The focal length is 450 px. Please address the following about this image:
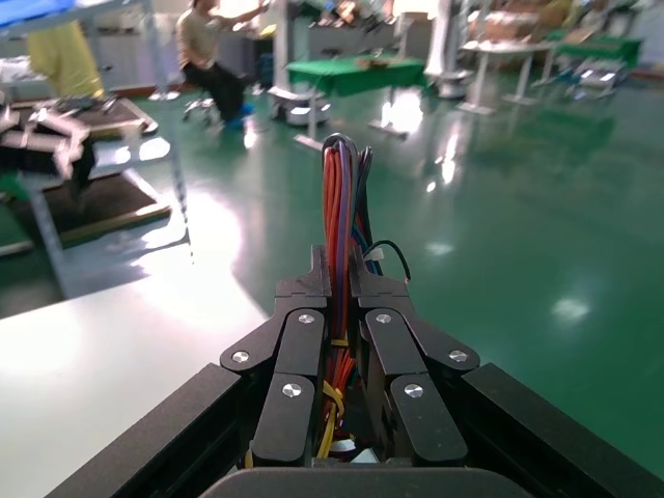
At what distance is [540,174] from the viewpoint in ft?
10.709

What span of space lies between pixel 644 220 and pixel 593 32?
3984 mm

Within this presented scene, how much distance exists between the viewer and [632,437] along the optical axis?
1.444 meters

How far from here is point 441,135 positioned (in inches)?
157.46

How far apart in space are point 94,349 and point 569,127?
4.456m

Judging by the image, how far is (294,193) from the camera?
9.354 feet

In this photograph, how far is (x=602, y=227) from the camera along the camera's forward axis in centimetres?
260.5

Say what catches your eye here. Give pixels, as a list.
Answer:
- wires [342, 198]

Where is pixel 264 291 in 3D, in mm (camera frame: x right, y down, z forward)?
(-298, 183, 1958)

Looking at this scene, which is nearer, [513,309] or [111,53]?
[513,309]

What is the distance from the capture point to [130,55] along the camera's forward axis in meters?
4.231

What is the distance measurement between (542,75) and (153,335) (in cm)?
651.4

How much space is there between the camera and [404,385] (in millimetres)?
92

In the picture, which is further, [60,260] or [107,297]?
[60,260]

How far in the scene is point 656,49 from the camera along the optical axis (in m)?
5.352

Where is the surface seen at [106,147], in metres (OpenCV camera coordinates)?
(-0.813, -0.364, 1.583)

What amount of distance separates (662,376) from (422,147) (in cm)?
246.2

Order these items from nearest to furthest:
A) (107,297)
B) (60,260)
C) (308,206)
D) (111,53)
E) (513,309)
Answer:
(107,297) → (60,260) → (513,309) → (308,206) → (111,53)
